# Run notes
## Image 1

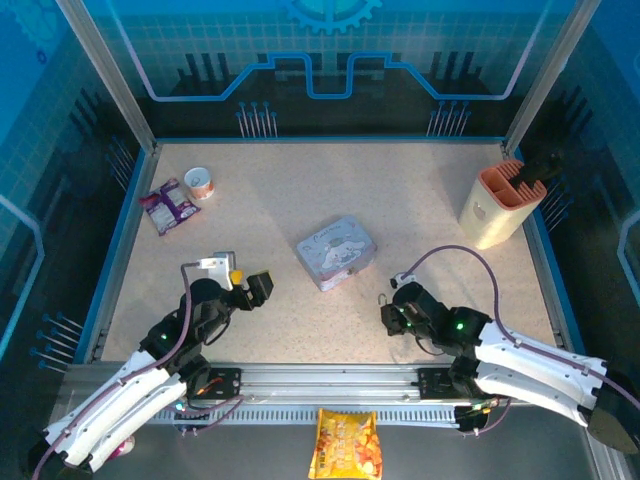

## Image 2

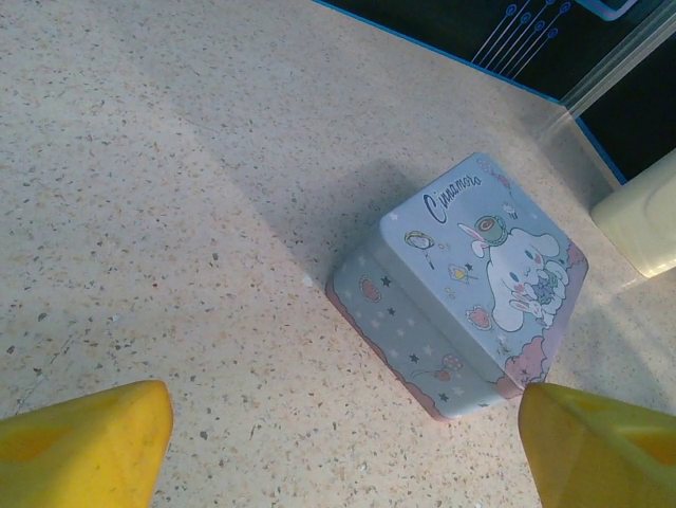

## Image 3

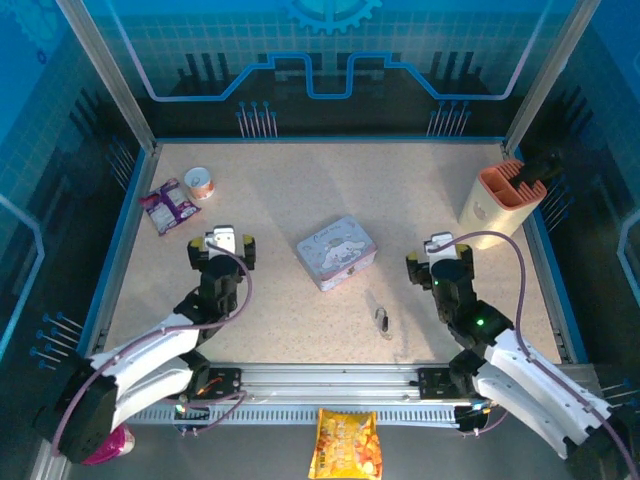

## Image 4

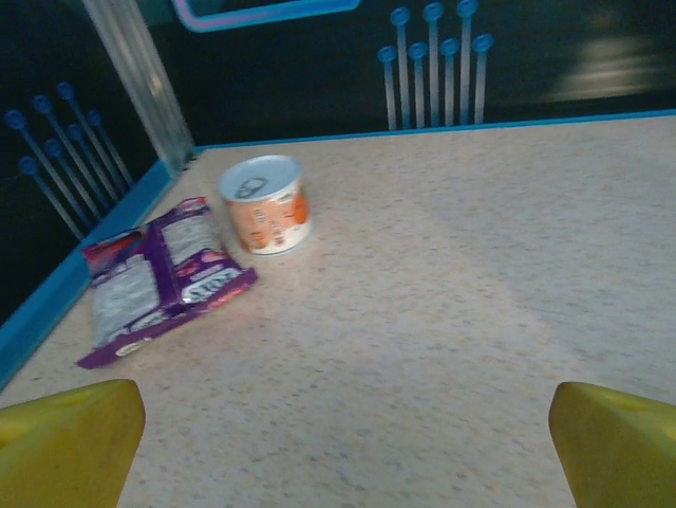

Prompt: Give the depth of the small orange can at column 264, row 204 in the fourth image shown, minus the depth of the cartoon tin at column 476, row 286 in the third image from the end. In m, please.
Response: 0.098m

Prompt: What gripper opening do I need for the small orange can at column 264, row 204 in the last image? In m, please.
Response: 0.068m

